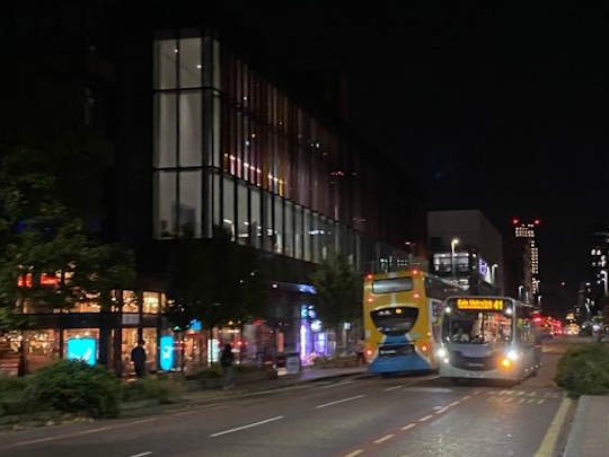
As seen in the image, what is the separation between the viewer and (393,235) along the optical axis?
2875 inches

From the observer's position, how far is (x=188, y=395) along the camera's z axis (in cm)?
2738

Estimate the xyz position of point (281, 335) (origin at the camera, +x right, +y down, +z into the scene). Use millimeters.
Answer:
(-1362, 6328, 49543)

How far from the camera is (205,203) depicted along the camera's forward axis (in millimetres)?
38800

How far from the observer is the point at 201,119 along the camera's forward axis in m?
39.5

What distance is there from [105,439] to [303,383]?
62.0 feet

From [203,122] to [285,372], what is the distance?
40.7 ft

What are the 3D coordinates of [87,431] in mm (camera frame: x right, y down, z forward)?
(-4342, 4063, 16922)

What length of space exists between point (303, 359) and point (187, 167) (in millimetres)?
17116

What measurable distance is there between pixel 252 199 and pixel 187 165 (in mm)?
5424

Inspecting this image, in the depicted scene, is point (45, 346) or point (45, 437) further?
point (45, 346)

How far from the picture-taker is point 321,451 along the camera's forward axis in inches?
524

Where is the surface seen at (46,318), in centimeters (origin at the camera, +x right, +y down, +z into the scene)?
(-971, 340, 3192)

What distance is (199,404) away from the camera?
963 inches

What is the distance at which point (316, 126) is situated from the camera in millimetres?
55317

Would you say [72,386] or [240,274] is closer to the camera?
[72,386]

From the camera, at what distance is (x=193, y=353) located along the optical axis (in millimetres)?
39825

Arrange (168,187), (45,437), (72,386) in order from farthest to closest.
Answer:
(168,187) → (72,386) → (45,437)

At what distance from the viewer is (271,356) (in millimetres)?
37196

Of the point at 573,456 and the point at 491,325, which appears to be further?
the point at 491,325

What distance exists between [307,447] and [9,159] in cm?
1207

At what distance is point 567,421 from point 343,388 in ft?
42.6

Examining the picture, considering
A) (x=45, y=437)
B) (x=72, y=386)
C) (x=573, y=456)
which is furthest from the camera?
(x=72, y=386)
